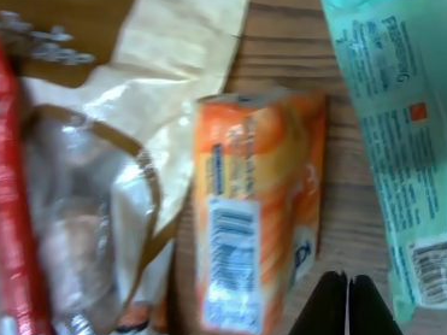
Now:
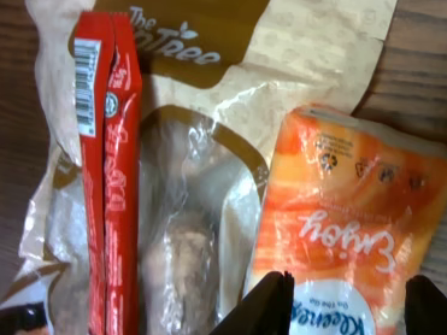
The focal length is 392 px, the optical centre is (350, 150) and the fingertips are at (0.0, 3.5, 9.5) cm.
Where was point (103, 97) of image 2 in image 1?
out of view
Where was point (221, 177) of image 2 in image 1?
[105, 165]
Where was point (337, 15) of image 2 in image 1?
[197, 15]
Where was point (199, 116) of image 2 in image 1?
[72, 113]
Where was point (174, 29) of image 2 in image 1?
[46, 32]
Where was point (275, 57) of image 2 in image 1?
[141, 56]
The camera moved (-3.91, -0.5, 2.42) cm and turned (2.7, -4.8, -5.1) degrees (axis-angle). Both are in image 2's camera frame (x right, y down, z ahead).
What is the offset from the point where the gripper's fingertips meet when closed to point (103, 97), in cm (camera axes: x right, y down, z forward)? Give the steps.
In image 1: out of view, so can't triangulate
Depth ≈ 12.8 cm
Right of the camera ≈ -8.2 cm
Down from the camera ≈ -1.8 cm
From the fingertips = (right, down, depth) - fingertips = (-8.2, -1.8, 12.8) - (0.0, 3.5, 9.5) = (-8.2, -5.3, 3.3) cm
Is that point where the fingertips would close? no
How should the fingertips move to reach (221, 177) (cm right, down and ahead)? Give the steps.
In image 1: (105, 165)
Lens distortion: small
Corrected for the turn = (105, 165) rotated by (-2.7, 4.8, 5.1) degrees = (147, 163)
Shift in x = 147 - 221 = -74 px
Pixels from centre = 147 - 350 = -203 px
Depth = (focal length · move right - pixels from centre · move ahead) / shift = (392 · (-3.91) - (-203) · 2.42) / (-74) = (-1532.72 - (-491.26)) / (-74) = -1041.46 / (-74) = 14.1 cm
Right of the camera = (x - centre x) · depth / focal length = (221 - 350) · 14.1 / 392 = -4.6 cm
Down from the camera = (y - centre y) · depth / focal length = (177 - 150) · 14.1 / 392 = 1.0 cm
From the fingertips = (right, down, depth) - fingertips = (-4.6, 1.0, 14.1) - (0.0, 3.5, 9.5) = (-4.6, -2.5, 4.6) cm
Is that point where the fingertips would close? no
